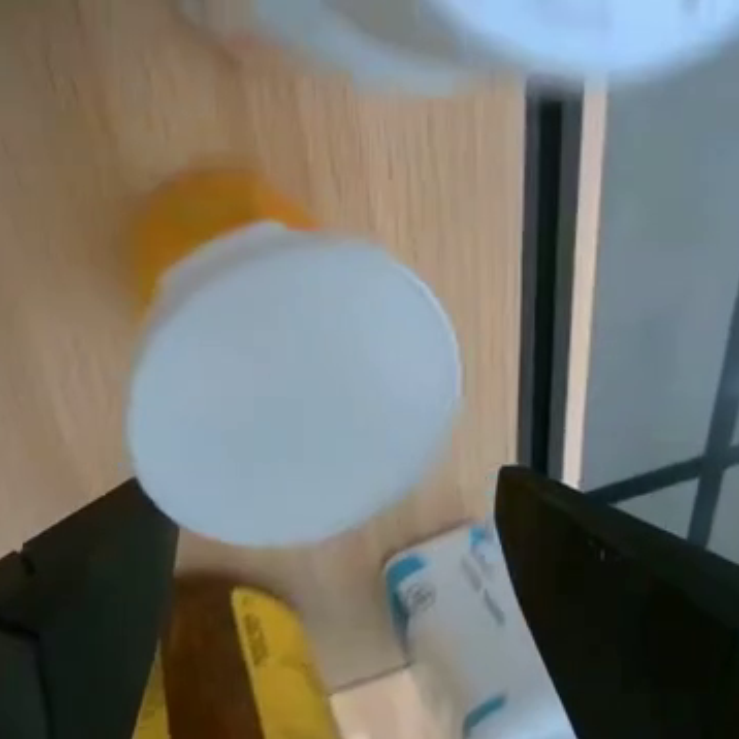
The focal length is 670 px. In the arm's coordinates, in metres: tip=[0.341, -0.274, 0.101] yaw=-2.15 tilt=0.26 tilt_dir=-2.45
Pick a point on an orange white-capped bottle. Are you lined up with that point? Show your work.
Orange white-capped bottle: pixel (292, 387)
Spot straight below the gripper: (272, 356)
Error right in the image: about -0.013 m (measured parallel to the ground, though from here the point appears right of the landing spot)
Error up in the image: about 0.026 m (measured parallel to the ground, though from here the point appears below the landing spot)
Image right, in the arm's axes = (cos(yaw), sin(yaw)) = (cos(-2.15), sin(-2.15)) = (-0.547, -0.837)
Image up, in the arm's axes = (-sin(yaw), cos(yaw)) = (0.837, -0.547)
Move = error right * image right + error up * image up = -0.013 * (-0.547, -0.837) + 0.026 * (0.837, -0.547) = (0.029, -0.003) m
New position = tip + move = (0.341, -0.274) + (0.029, -0.003) = (0.370, -0.277) m
Length of the move = sqrt(0.029^2 + (-0.003)^2) = 0.029 m
Lined up (within 0.02 m)? 0.029 >= 0.02, so no
